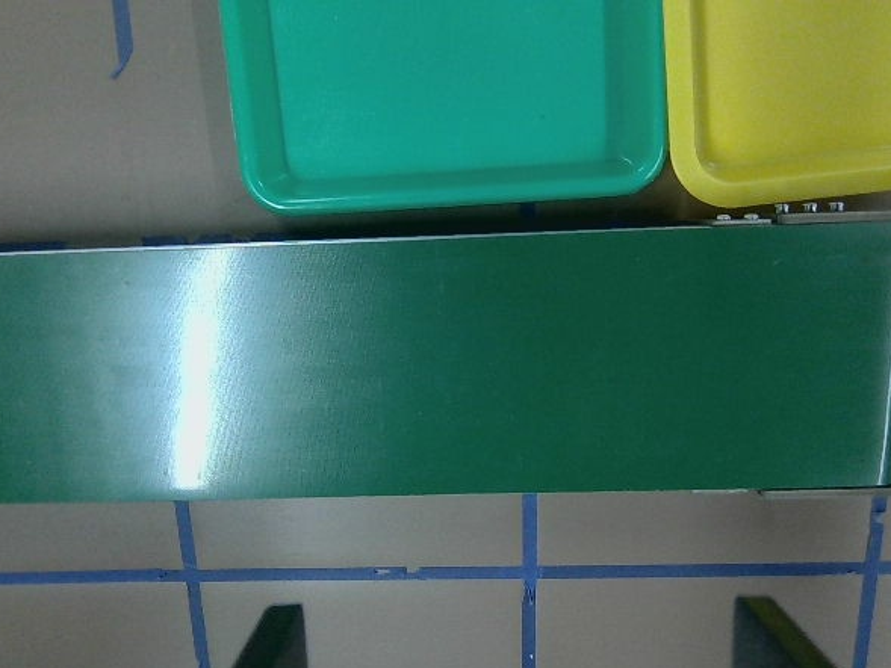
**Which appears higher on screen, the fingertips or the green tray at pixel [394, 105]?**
The green tray at pixel [394, 105] is higher in the image.

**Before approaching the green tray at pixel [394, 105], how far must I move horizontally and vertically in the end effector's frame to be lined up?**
It's 5.5 cm to the left and 18.4 cm up in the gripper's frame.

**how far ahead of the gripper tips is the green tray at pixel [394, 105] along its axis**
28.9 cm from the fingertips.

